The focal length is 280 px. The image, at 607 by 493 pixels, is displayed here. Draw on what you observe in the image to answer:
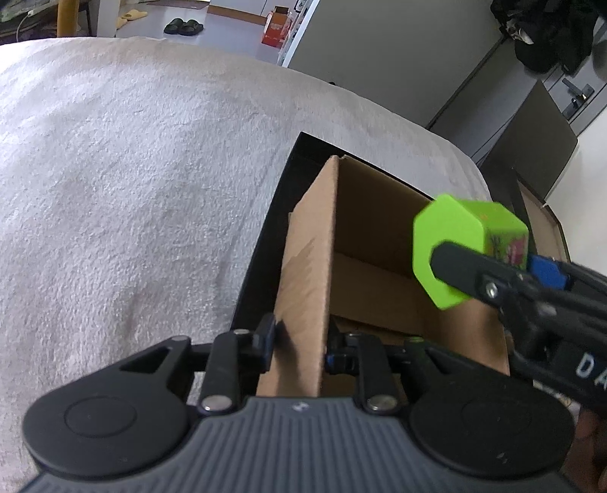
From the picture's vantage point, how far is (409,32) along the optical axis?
38.13 inches

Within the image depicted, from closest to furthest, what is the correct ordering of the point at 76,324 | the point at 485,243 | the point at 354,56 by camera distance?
the point at 485,243, the point at 76,324, the point at 354,56

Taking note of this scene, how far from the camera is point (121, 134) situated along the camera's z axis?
240 mm

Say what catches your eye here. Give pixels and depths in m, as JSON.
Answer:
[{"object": "open brown cardboard box", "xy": [364, 273], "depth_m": 0.236}]

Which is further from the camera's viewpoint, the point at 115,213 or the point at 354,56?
the point at 354,56

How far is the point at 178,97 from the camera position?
306 mm

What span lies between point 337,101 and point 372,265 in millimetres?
348

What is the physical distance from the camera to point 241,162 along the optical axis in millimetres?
284

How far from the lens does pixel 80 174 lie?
19.7 cm

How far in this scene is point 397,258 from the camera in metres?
0.24

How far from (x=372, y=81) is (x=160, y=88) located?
1.29 meters

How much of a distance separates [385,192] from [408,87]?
144.7 centimetres

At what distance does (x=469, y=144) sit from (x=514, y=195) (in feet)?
2.67

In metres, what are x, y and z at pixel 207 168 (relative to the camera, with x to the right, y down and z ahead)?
(-0.091, -0.083, 0.260)

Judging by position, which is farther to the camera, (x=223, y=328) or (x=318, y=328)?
(x=223, y=328)

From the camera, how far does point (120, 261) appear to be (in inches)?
6.92

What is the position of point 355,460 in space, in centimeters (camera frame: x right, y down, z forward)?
(1.1, 3.9, 4.1)

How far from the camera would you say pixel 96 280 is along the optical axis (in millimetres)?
162
